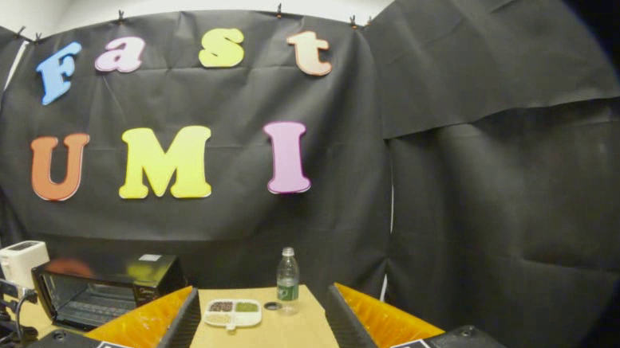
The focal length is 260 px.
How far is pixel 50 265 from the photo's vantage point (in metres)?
0.325

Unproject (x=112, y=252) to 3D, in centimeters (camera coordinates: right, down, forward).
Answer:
(-73.1, 33.4, 71.3)

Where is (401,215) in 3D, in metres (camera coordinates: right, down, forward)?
(0.403, 0.192, 1.046)

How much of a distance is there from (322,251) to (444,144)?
0.689 m

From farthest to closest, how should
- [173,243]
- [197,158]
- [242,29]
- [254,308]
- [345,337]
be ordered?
1. [242,29]
2. [197,158]
3. [173,243]
4. [254,308]
5. [345,337]

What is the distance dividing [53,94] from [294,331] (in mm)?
1436

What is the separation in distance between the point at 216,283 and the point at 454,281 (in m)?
0.897

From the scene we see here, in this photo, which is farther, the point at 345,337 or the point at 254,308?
the point at 254,308

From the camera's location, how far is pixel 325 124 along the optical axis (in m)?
1.076

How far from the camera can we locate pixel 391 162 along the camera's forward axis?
112.8 cm

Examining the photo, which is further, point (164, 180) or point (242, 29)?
point (242, 29)

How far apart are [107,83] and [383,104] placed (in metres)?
1.251

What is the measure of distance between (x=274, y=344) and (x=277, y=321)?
117 mm

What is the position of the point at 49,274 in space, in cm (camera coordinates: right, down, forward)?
(-55.4, 24.7, 29.0)

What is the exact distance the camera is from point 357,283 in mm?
1071

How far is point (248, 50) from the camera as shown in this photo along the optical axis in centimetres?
103.5

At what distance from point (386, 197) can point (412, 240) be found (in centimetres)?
25.7

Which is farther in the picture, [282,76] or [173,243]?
[282,76]

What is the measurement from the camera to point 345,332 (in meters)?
0.107

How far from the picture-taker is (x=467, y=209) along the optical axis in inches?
27.89

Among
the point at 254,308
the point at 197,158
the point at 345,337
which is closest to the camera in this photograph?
the point at 345,337

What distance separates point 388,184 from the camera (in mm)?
1127

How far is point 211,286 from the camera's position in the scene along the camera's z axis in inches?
34.04
